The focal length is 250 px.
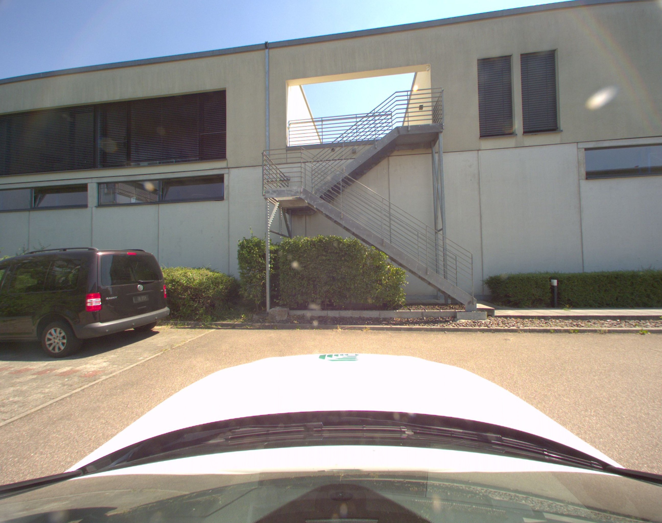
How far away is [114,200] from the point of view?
10.4 metres

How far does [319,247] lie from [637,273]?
8073mm

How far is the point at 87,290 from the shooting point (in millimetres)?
4247

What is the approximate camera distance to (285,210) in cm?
804

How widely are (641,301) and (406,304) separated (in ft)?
19.0

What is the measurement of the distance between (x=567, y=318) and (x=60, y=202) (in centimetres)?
2119

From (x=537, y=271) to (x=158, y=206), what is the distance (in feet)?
43.8

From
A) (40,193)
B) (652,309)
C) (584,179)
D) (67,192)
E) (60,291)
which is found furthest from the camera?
(40,193)

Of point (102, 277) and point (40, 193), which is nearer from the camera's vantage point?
point (102, 277)

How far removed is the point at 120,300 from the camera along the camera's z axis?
14.8ft

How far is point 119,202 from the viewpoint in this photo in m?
10.5

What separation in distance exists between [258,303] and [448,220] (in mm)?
6435

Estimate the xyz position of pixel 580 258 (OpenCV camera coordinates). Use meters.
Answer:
(7.53, -0.06, 7.61)

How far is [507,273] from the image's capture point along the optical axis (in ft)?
23.2

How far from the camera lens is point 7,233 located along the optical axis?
10.3m

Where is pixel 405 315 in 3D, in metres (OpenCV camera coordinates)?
(1.71, 1.33, 6.03)

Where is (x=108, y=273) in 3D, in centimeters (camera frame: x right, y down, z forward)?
(-402, 24, 438)

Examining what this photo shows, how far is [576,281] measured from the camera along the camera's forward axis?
6.49 m

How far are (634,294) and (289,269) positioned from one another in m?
8.85

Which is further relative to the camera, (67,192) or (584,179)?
(67,192)

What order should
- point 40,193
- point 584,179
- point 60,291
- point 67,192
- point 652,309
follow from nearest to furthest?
1. point 60,291
2. point 652,309
3. point 584,179
4. point 67,192
5. point 40,193

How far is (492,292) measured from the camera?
7463 millimetres

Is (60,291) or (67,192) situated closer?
(60,291)
